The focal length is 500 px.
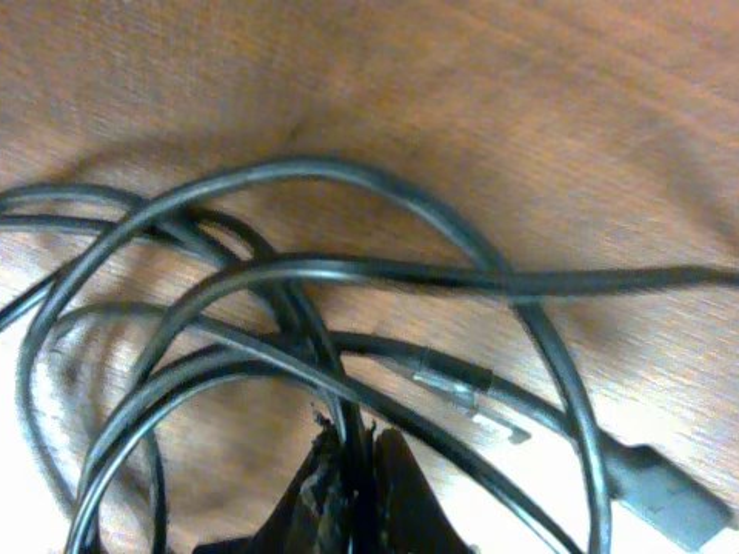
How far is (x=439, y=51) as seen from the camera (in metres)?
0.11

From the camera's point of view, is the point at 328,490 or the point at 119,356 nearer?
the point at 328,490

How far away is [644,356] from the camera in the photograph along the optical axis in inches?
4.72

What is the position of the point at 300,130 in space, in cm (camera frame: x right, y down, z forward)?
(-1.6, -3.3, 11.4)

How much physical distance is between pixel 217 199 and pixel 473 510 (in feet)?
0.35

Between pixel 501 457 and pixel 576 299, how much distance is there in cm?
4.6

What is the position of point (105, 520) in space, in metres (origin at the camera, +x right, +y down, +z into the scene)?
(-0.077, 0.072, 0.146)

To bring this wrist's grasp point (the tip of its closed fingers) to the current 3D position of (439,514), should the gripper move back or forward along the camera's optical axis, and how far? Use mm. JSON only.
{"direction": "back", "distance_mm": 32}

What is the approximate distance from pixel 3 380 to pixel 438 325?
121mm

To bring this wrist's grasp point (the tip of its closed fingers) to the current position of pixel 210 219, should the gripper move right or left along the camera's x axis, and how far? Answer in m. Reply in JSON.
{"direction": "left", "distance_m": 0.037}

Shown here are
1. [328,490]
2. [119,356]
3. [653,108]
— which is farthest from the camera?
[119,356]

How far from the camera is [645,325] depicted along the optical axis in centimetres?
11.8

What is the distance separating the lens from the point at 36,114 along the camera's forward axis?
119mm

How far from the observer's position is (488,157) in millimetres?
111

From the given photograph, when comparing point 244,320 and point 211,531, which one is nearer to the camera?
point 244,320

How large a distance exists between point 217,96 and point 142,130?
0.02 m

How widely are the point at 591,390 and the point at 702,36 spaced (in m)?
0.08

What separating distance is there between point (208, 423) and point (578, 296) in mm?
101

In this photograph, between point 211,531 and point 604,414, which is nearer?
point 604,414

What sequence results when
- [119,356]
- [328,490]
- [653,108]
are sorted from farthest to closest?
[119,356], [653,108], [328,490]

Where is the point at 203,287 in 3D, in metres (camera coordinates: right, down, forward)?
(-0.037, 0.002, 0.113)

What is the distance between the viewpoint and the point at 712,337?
117 millimetres

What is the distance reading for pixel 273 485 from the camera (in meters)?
0.14

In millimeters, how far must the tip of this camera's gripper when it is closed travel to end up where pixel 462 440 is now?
40

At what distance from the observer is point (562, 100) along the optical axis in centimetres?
10.7

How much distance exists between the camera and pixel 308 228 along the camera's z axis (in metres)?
0.12

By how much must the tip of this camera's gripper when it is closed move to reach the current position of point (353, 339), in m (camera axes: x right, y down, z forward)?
(-0.003, -0.019, 0.021)
